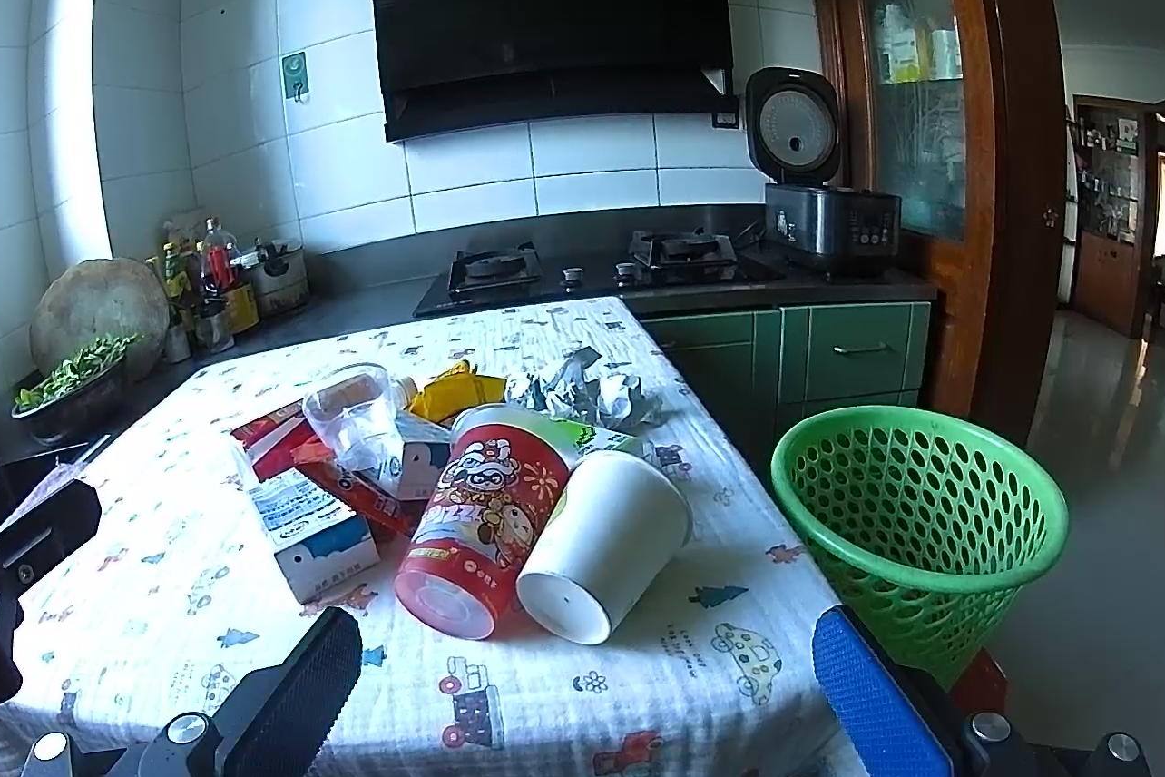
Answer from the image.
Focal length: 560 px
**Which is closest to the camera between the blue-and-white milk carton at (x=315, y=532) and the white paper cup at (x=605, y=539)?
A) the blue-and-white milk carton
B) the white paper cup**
B

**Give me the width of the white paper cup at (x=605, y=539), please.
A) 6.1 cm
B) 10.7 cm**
A

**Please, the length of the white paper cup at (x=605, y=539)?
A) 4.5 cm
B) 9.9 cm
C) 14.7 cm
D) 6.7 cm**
B

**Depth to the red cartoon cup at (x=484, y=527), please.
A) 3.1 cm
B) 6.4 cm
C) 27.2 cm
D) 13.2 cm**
C

